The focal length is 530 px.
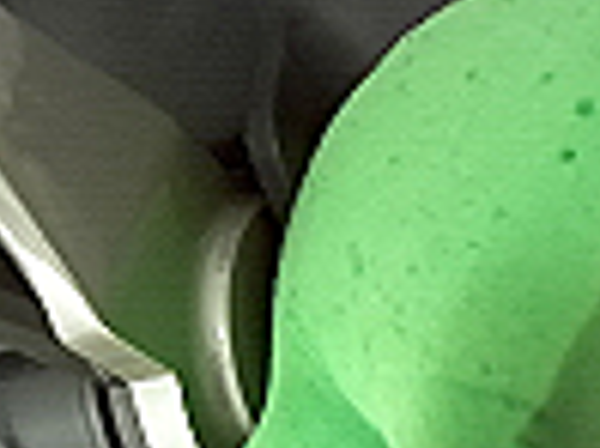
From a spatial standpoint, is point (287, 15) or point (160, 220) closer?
point (160, 220)

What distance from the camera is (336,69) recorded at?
0.203 m

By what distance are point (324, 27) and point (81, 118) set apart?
0.103 m

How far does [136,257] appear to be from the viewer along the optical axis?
0.141 metres

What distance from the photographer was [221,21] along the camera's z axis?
254 mm

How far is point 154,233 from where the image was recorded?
147 millimetres

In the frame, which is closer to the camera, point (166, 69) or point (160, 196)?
point (160, 196)

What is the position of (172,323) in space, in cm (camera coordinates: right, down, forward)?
(-3.3, 2.7, 14.3)

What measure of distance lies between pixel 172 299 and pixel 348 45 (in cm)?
11.7

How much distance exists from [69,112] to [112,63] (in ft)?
0.552

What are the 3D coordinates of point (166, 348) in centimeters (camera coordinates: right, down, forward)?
(-3.4, 3.2, 14.0)

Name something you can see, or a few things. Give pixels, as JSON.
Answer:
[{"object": "sponge", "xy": [542, 239]}]

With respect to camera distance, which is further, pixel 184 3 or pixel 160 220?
pixel 184 3

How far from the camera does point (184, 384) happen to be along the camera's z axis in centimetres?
14.2

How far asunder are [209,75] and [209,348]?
0.511 feet

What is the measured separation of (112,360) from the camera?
13.6cm

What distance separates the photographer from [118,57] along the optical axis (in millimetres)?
290

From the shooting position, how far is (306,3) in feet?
0.677
